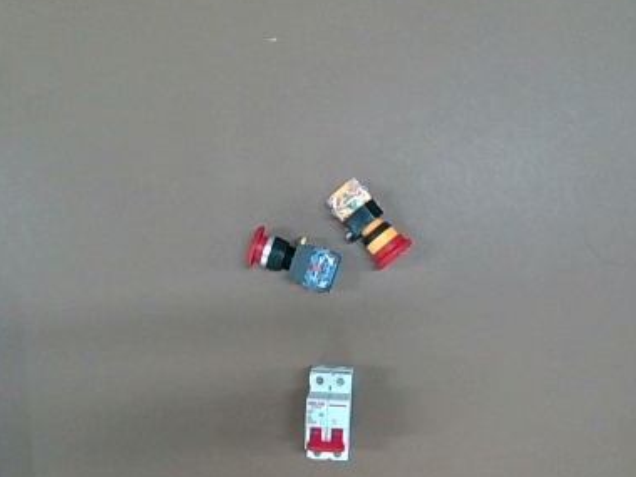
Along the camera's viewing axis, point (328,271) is 56 cm out.
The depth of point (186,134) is 59 cm.
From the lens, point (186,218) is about 59 cm away.
